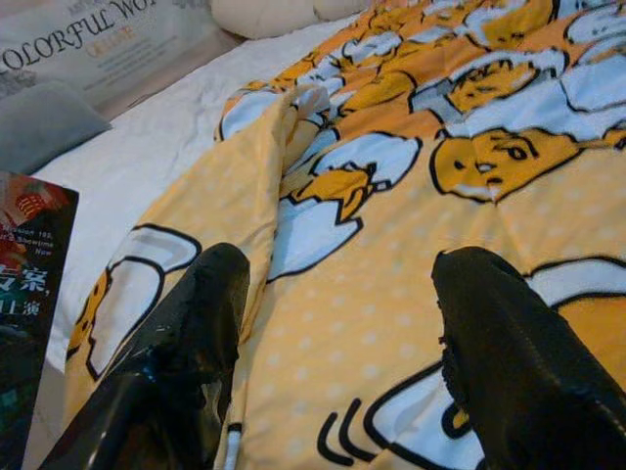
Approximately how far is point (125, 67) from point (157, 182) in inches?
36.59

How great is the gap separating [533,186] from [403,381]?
0.650ft

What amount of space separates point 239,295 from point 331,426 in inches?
7.28

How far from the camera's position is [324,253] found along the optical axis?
368 millimetres

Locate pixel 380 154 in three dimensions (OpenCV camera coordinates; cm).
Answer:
(7.7, -9.0, 45.3)

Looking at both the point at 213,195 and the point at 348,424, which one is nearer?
the point at 348,424

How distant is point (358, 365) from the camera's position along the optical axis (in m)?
0.27

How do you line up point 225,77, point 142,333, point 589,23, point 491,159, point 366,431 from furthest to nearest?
point 225,77 > point 589,23 > point 491,159 > point 366,431 > point 142,333

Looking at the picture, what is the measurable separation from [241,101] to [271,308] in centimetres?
42.8

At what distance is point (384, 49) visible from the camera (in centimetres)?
78.5

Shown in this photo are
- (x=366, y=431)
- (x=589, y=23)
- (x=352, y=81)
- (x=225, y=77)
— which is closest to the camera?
(x=366, y=431)

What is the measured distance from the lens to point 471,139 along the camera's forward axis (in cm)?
41.0

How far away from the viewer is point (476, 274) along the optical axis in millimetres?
84

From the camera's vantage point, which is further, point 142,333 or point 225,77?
point 225,77

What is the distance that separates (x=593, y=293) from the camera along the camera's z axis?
236mm

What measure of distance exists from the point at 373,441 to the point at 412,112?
0.41 meters

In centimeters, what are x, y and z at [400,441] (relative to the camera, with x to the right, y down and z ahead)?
(4.9, 11.5, 22.0)

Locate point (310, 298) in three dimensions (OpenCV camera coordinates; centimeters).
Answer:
(-0.2, 5.4, 33.2)

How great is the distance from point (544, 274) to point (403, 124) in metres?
0.29

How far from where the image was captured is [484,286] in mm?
79

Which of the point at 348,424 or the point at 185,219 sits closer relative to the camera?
the point at 348,424

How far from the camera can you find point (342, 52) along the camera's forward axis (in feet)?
2.91

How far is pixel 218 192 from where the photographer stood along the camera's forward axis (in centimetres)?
42.9
